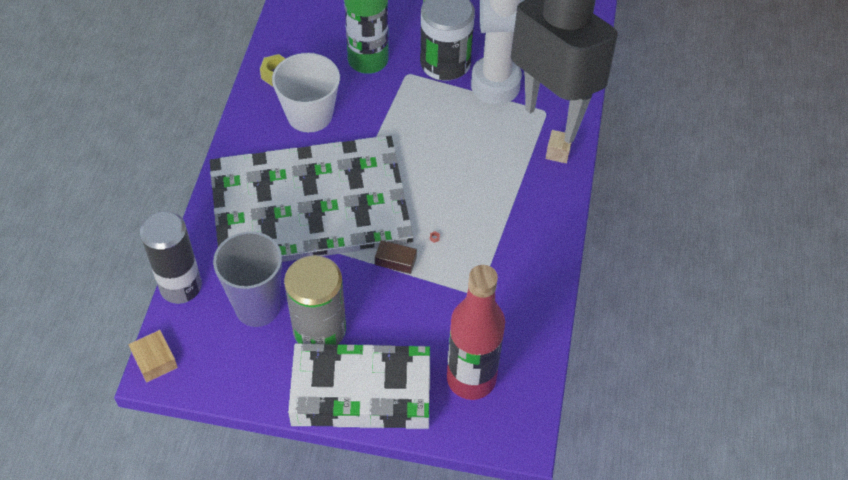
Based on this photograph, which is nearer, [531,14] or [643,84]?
[531,14]

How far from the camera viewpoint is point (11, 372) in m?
2.344

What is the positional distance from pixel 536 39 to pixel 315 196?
1.736 ft

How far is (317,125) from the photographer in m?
1.545

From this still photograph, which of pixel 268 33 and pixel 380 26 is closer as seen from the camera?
pixel 380 26

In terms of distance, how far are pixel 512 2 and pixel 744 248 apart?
131.5 cm

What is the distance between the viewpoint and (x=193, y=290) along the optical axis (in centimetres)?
138.8

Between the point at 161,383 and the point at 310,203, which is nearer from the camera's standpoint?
the point at 161,383

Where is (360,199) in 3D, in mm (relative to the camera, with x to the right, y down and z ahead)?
(-84, -54, 1476)

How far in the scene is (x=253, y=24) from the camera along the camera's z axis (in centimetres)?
291.0

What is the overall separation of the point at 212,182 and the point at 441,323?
0.366 metres

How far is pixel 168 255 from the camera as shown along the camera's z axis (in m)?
1.305

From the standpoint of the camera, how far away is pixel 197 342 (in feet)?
4.498

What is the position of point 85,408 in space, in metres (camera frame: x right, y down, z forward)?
(-0.697, 0.347, 2.301)

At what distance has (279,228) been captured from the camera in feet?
4.753

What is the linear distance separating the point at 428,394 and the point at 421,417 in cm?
2.8

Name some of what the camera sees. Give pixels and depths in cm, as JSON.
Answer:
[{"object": "cup", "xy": [250, 269], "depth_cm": 137.8}]

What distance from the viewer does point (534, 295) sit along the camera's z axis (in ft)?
4.646
